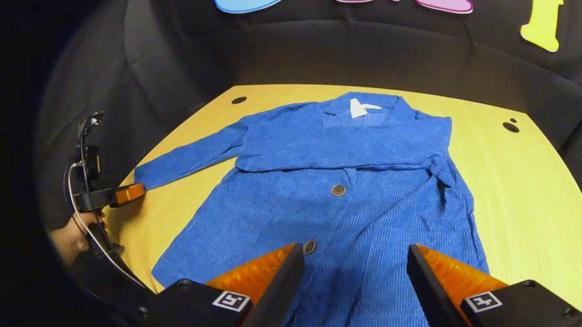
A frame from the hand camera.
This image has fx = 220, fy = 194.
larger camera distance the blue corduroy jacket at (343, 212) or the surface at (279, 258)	the blue corduroy jacket at (343, 212)
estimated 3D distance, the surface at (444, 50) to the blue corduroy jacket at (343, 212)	55 cm
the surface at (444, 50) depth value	40 cm
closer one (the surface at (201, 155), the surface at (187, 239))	the surface at (187, 239)
